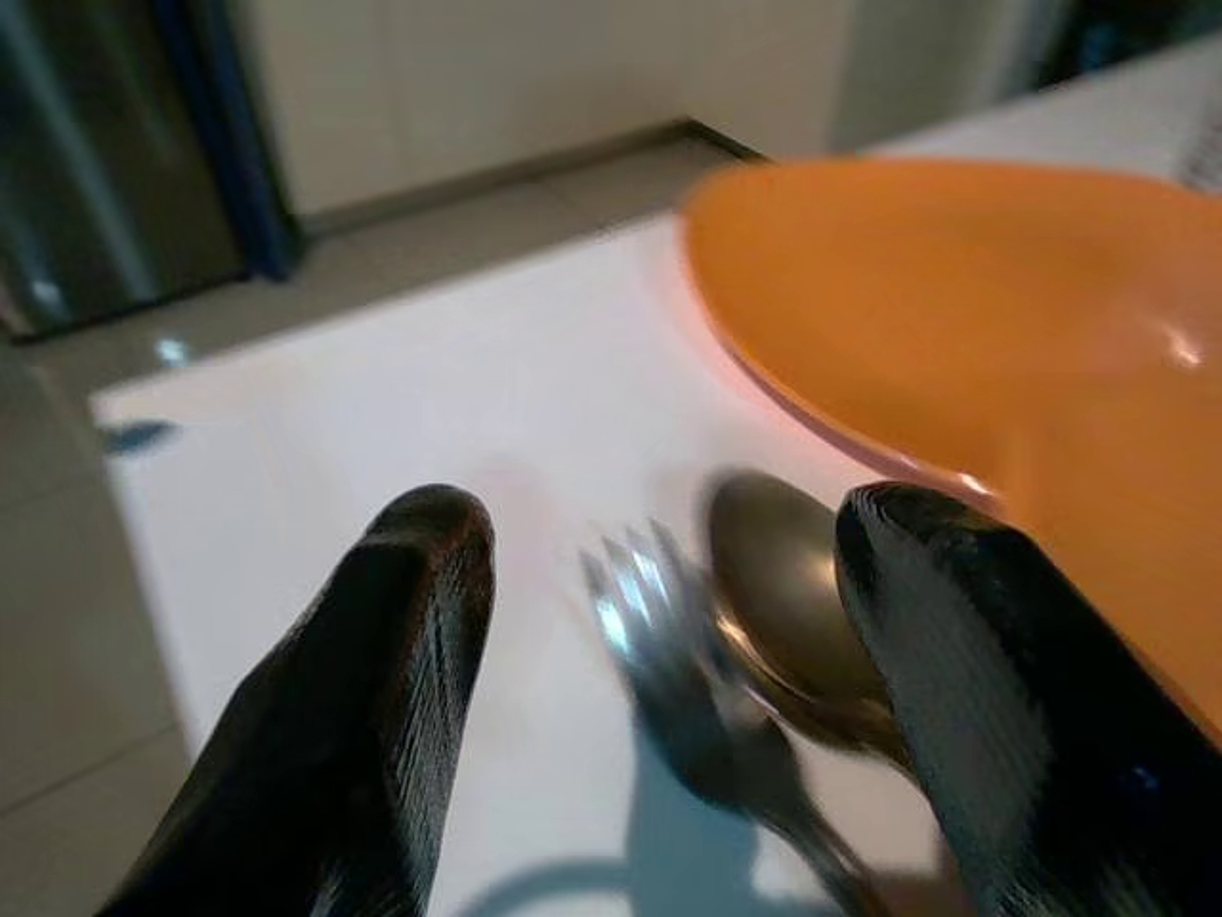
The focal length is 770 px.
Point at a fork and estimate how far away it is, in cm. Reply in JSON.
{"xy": [718, 740], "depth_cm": 16.3}
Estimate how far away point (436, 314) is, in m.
0.276
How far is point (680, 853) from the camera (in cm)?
14.8
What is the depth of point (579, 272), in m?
0.295
